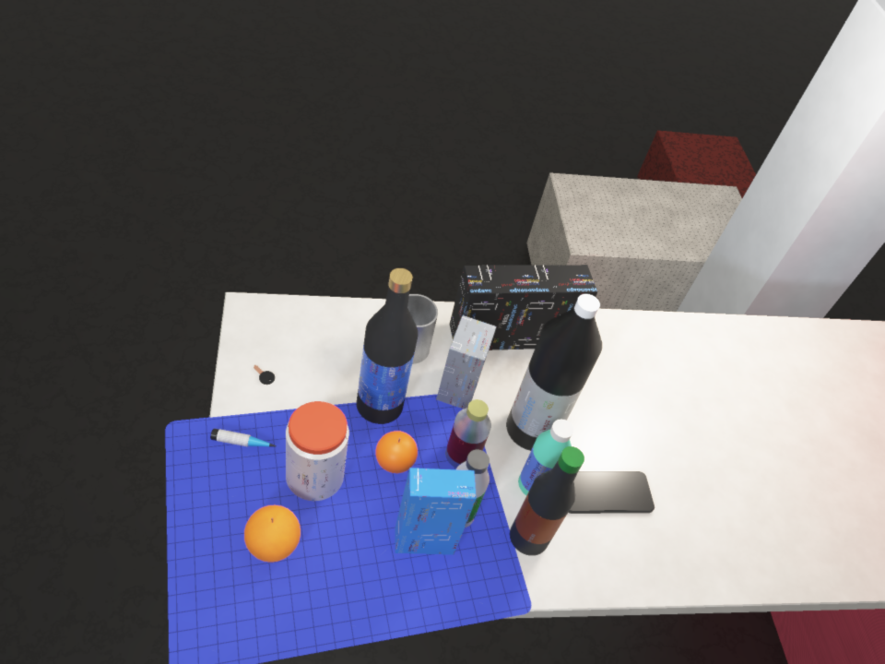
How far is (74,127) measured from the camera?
276.6 centimetres

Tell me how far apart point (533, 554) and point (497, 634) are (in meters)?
0.823

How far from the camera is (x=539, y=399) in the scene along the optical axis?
115.7 centimetres

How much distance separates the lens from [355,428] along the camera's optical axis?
1230 mm

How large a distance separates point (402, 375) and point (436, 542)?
9.58 inches

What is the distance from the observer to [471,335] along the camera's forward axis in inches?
47.57

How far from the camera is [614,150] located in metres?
3.186

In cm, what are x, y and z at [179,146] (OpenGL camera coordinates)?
(-93.7, 66.1, -279.0)

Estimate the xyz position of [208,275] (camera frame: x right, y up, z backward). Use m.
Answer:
(-0.724, 0.176, -2.429)

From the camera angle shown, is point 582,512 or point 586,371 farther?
point 582,512

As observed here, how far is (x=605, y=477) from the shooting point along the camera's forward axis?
1.235m

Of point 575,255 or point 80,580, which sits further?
point 575,255

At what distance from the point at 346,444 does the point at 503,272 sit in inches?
15.99

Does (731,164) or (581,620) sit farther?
(731,164)

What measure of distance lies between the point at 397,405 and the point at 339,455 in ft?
0.579

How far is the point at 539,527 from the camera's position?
107.1cm

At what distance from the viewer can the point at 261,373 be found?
1.263 meters
